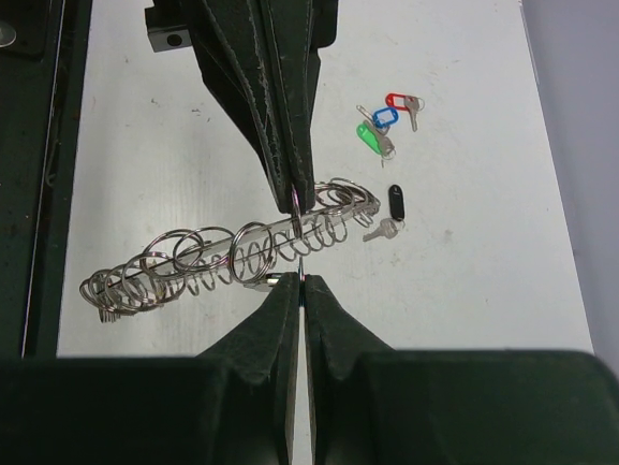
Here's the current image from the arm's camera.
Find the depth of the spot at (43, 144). roughly 0.376 m
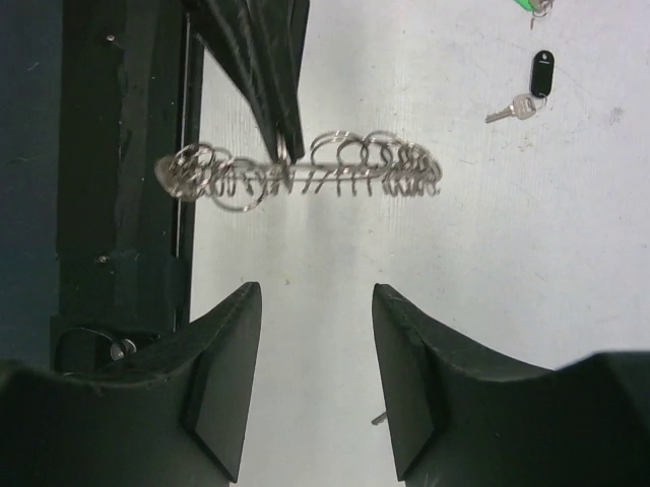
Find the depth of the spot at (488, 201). roughly 0.424 m
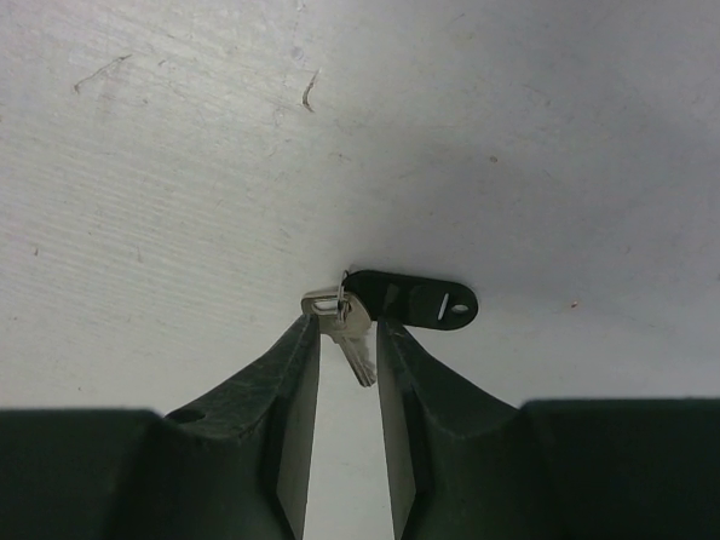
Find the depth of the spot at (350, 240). roughly 0.156 m
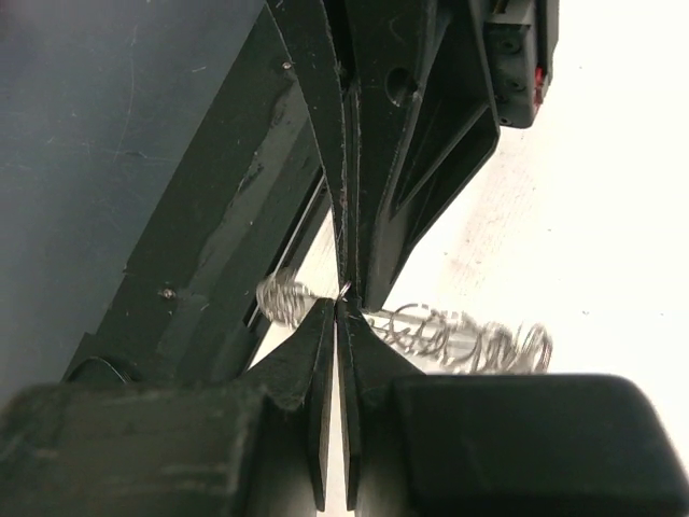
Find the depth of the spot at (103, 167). roughly 0.429 m
